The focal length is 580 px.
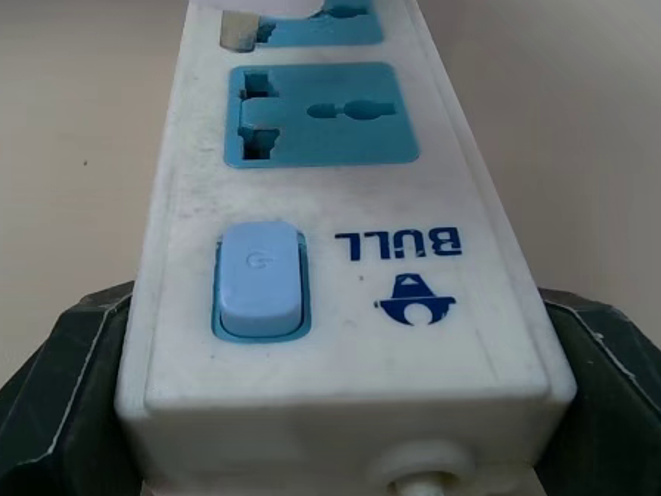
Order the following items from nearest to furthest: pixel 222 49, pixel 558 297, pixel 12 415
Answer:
pixel 12 415, pixel 558 297, pixel 222 49

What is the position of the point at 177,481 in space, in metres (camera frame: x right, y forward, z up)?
(-0.020, 0.074, -0.031)

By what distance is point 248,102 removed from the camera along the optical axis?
0.328 feet

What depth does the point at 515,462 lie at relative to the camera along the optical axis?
0.077m

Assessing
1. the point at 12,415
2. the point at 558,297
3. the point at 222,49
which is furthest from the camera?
the point at 222,49

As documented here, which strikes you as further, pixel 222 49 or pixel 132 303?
pixel 222 49

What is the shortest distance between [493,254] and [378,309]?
18mm

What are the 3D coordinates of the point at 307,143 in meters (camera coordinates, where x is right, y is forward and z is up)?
(-0.004, 0.094, 0.017)

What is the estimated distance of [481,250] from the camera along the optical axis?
8.0 cm

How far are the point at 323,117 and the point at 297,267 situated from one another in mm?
39

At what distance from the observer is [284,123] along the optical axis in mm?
97

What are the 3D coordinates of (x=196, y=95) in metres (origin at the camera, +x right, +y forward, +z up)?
(-0.024, 0.104, 0.028)

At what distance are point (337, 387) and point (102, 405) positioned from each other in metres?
0.026

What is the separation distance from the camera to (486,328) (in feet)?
0.237

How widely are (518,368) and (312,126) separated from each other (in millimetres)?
50

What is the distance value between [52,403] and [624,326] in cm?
6.6

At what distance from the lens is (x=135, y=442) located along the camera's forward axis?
0.068m

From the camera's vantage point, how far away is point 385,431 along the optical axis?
70 millimetres

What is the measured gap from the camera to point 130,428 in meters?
0.066

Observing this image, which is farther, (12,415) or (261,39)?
(261,39)

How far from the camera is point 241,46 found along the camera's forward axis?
11.1 centimetres
